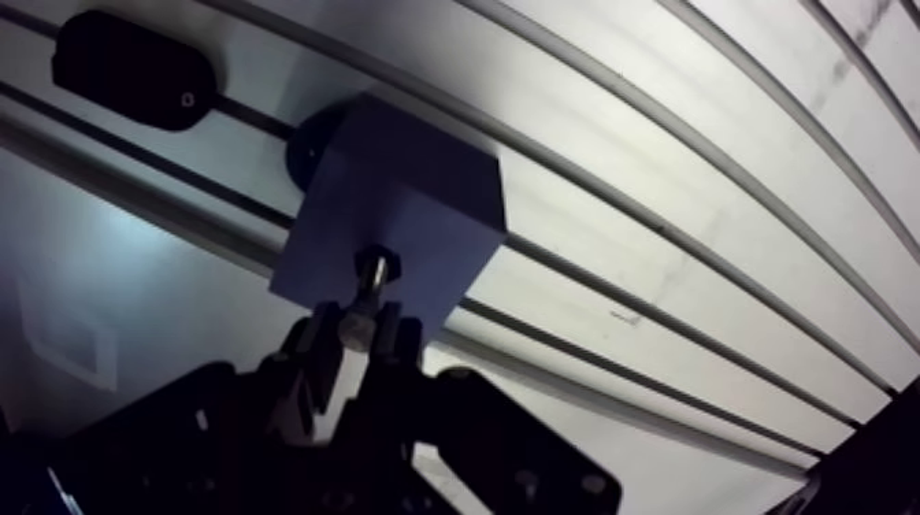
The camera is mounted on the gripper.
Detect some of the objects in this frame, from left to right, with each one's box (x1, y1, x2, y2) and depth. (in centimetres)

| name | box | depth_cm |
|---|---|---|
| blue box | [270, 96, 507, 341] | 18.6 |
| dark blue round object | [285, 101, 350, 193] | 23.9 |

